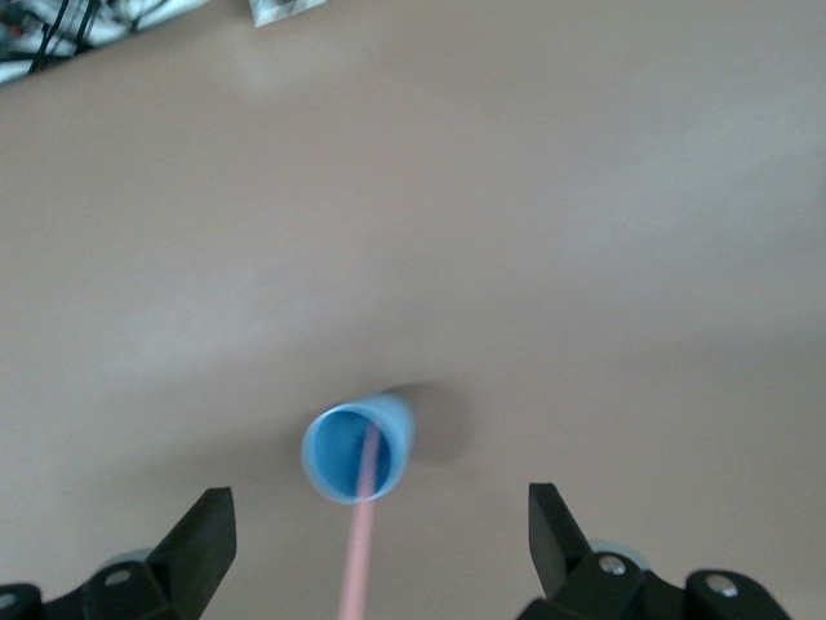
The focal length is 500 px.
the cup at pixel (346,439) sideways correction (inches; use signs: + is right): -2.0
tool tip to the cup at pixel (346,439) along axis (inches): 11.4
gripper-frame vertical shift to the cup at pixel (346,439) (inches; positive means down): 3.6
